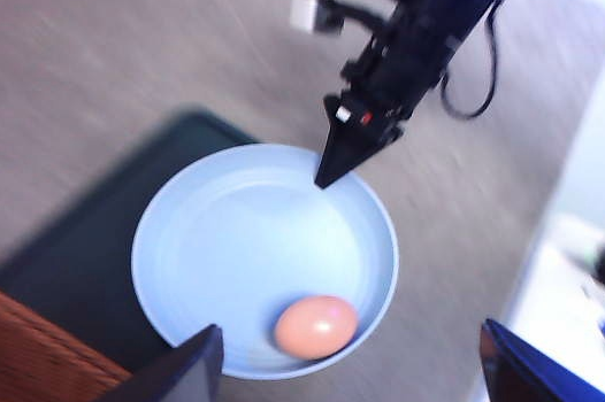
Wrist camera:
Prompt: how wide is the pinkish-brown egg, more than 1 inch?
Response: Yes.

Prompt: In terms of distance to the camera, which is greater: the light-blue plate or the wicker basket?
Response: The light-blue plate.

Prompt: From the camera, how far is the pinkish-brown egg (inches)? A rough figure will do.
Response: Roughly 15 inches.

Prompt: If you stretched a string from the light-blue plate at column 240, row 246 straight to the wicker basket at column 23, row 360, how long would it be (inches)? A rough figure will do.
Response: Roughly 7 inches.

